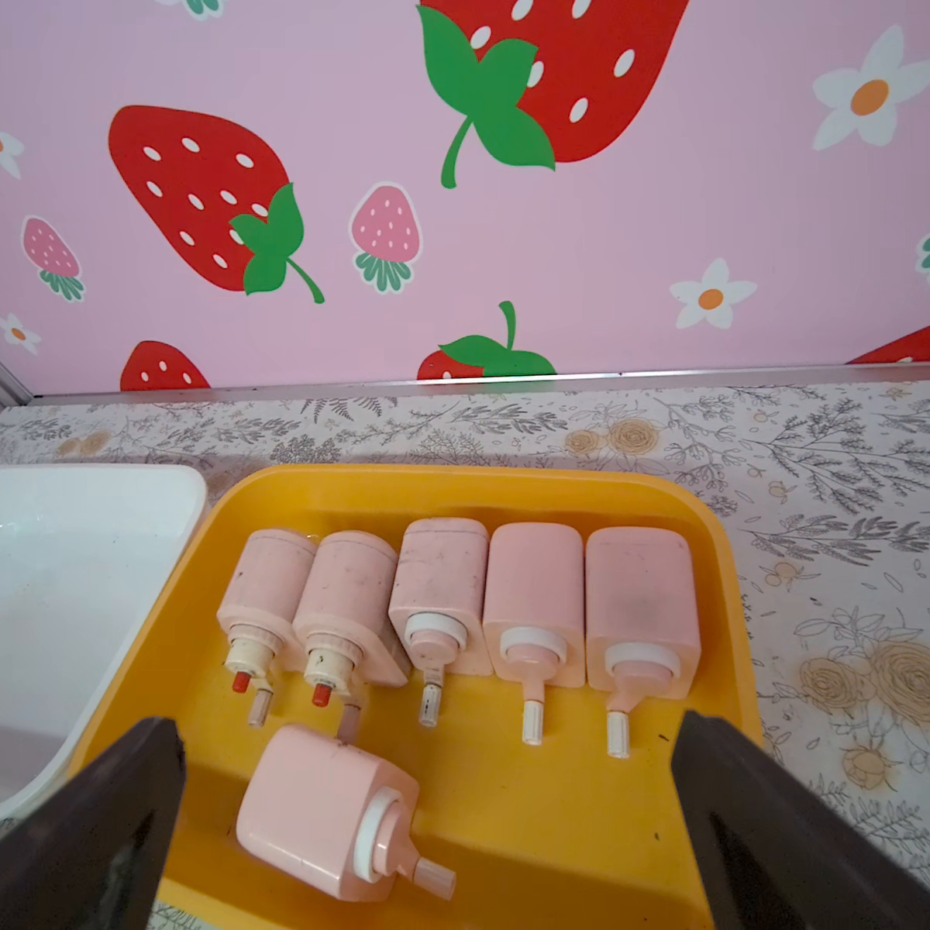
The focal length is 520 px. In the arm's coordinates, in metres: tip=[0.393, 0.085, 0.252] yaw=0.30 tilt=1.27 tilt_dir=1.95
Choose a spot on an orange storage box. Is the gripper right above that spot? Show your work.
Orange storage box: at (722, 563)
Spot straight below the gripper: (545, 929)
Error right in the image ≈ 0.117 m
Error up in the image ≈ 0.128 m
Image right, in the arm's axes = (cos(yaw), sin(yaw)) = (cos(0.30), sin(0.30)) = (0.955, 0.296)
Image up, in the arm's axes = (-sin(yaw), cos(yaw)) = (-0.296, 0.955)
Move = error right · image right + error up · image up = 0.117 · (0.955, 0.296) + 0.128 · (-0.296, 0.955) = (0.074, 0.157) m
New position = tip + move = (0.393, 0.085) + (0.074, 0.157) = (0.467, 0.242) m
Distance to move = √(0.074² + 0.157²) = 0.174 m
Lined up (within 0.02 m)? 0.174 ≥ 0.02, so no
